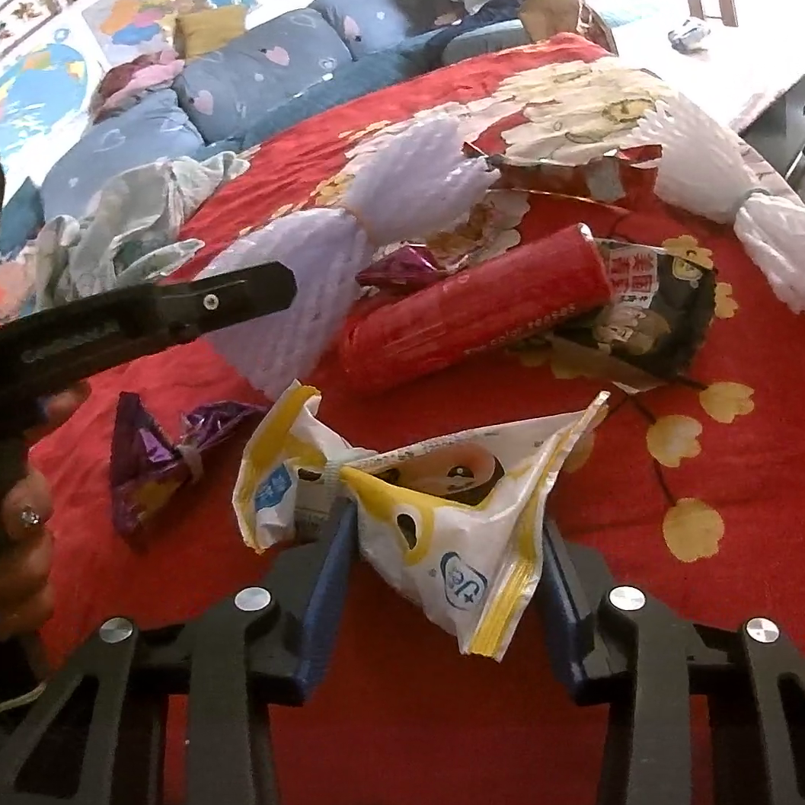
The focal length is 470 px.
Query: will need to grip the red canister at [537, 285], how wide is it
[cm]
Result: 2.8 cm
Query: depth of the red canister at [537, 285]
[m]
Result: 0.146 m
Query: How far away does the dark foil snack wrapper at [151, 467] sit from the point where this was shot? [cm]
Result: 17.7 cm
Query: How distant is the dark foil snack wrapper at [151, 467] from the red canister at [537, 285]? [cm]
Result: 17.2 cm
